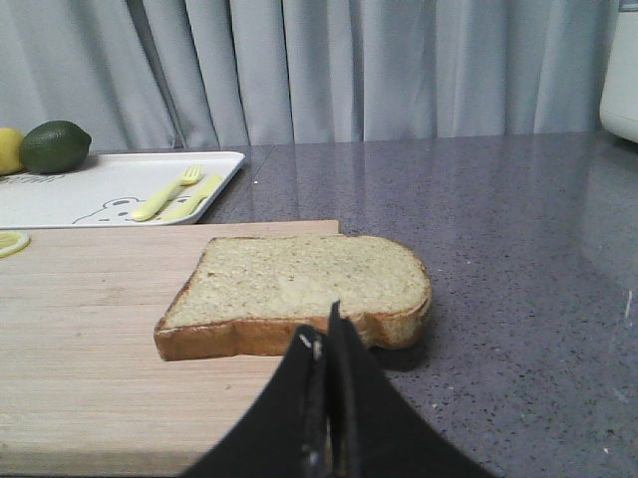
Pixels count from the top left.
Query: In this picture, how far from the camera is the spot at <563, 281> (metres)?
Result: The depth is 0.334 m.
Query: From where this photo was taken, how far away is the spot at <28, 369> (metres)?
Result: It's about 0.248 m away.
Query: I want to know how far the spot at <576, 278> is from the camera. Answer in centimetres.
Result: It's roughly 33.6 cm from the lens.
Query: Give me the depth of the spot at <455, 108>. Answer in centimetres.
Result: Depth: 72.5 cm.
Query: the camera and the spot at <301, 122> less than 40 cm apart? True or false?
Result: false
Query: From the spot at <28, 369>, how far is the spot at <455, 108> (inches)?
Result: Estimated: 25.2 in.
